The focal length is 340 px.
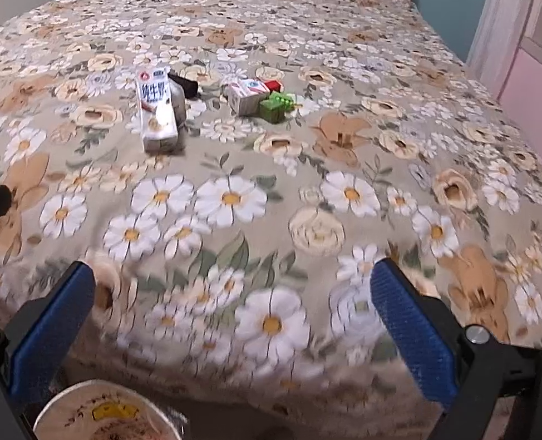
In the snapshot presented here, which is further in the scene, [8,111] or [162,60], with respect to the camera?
[162,60]

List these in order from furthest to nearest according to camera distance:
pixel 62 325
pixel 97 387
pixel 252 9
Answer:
pixel 252 9 → pixel 97 387 → pixel 62 325

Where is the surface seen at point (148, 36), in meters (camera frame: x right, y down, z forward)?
(-0.321, -0.485, 0.773)

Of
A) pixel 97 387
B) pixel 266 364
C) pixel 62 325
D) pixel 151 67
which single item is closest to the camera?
pixel 62 325

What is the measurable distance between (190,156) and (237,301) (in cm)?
22.1

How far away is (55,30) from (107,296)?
0.979 m

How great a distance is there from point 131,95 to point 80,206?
0.931 feet

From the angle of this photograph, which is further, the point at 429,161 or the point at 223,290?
the point at 429,161

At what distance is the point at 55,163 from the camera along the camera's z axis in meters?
0.396

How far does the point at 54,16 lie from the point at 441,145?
1323 mm

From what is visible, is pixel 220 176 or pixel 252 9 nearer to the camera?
pixel 220 176

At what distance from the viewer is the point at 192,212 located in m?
0.375

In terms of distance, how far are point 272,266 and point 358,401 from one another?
0.192 metres

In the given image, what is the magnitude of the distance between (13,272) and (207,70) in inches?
21.02

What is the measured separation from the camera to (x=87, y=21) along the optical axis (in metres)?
0.881

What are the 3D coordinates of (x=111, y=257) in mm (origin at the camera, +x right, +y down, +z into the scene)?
(-167, 43, 333)

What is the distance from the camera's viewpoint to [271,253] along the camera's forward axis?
1.157 feet

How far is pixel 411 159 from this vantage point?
51.5 centimetres

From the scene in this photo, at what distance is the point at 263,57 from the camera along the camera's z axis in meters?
0.739

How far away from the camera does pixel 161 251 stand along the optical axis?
34.3 centimetres

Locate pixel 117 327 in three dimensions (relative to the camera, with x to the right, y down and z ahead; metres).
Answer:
(-0.162, 0.123, 0.335)

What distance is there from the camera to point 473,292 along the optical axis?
0.359 metres

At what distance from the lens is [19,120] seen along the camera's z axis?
451mm
